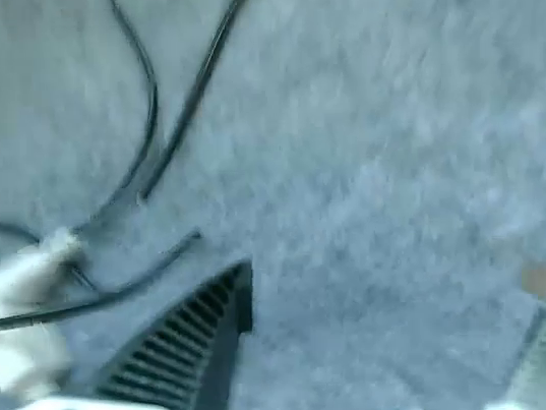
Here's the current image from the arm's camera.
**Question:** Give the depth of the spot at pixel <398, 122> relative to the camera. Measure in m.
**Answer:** 0.172 m

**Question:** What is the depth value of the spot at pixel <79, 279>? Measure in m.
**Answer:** 0.202 m

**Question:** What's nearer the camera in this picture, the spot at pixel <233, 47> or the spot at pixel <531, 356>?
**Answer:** The spot at pixel <531, 356>

